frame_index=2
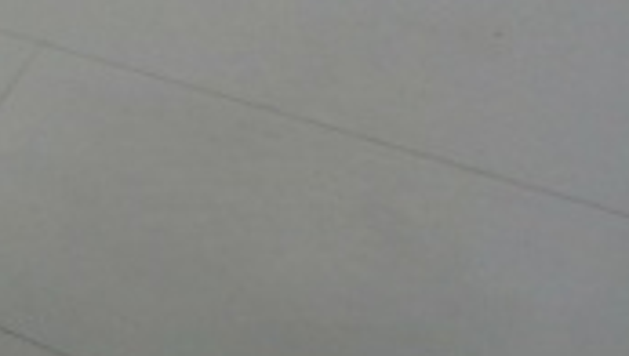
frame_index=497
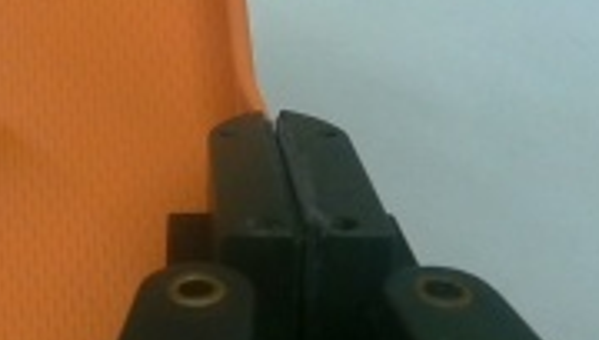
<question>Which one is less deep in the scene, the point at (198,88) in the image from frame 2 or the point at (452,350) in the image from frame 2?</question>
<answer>Closer: the point at (452,350) in the image from frame 2</answer>
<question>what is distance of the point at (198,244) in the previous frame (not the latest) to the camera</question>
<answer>21.2 cm or so.</answer>
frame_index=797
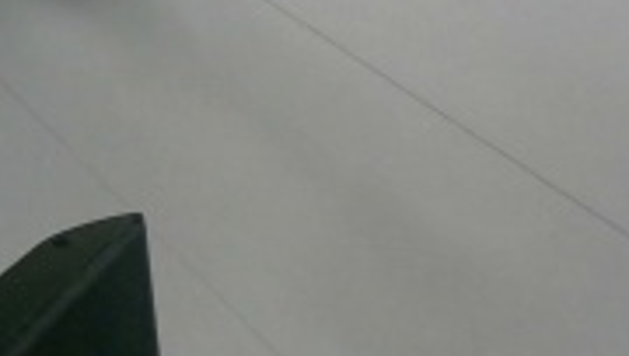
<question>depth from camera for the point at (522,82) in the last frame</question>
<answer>The depth is 25.0 cm.</answer>
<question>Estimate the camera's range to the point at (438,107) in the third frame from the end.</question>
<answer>24.6 cm from the camera.</answer>
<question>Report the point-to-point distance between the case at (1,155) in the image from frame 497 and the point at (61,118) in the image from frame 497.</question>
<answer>Roughly 1.0 cm in a straight line.</answer>
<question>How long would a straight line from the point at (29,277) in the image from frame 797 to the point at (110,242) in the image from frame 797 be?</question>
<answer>Around 1.0 cm.</answer>
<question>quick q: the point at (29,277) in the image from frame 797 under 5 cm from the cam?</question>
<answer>No</answer>
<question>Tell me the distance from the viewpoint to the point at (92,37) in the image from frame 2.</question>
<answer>Close to 25.3 cm.</answer>
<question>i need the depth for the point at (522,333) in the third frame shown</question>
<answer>Depth: 20.2 cm.</answer>
